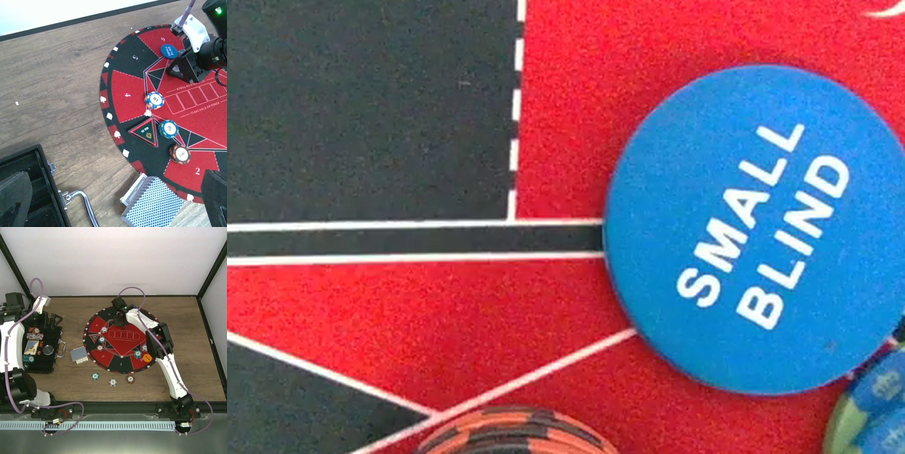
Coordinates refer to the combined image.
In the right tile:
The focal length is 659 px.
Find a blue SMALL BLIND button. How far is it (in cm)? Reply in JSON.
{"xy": [764, 226], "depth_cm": 9.7}
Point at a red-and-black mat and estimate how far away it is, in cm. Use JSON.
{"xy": [273, 95], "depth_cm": 9.7}
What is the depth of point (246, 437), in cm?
9.6
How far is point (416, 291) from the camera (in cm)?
9.8
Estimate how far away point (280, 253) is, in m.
0.097
